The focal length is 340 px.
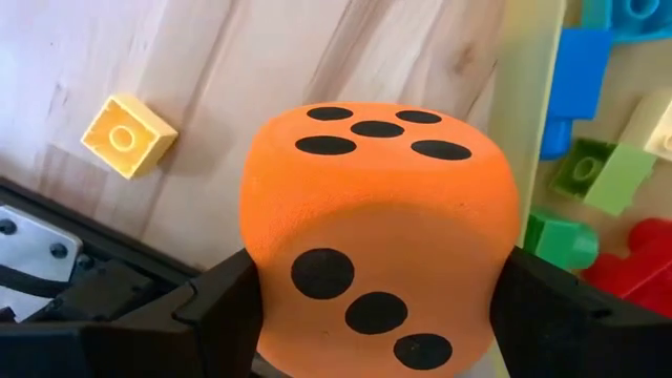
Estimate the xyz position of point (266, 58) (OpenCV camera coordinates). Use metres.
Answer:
(-0.040, -0.073, 0.186)

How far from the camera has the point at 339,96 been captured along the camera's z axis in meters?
0.189

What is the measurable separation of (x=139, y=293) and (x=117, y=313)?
0.052ft

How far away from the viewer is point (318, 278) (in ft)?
0.279

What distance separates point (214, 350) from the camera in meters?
0.069

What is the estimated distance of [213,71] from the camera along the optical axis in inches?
7.45

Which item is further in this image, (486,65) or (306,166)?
(486,65)

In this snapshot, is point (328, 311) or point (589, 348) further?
point (328, 311)

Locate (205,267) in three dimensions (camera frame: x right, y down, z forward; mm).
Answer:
(-86, 48, 219)

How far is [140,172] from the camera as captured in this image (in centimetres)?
18.9

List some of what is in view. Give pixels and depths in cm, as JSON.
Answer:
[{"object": "orange die", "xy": [379, 231], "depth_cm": 8.0}, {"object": "yellow brick", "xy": [129, 133], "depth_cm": 18.0}]

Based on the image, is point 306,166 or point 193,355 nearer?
point 193,355

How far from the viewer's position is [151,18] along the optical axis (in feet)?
0.603

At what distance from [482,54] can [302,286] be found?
6.28 inches

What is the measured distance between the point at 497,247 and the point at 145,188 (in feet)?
0.662

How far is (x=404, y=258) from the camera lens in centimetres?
8.2

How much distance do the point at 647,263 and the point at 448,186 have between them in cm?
16.0

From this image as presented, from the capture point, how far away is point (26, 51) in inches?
7.55
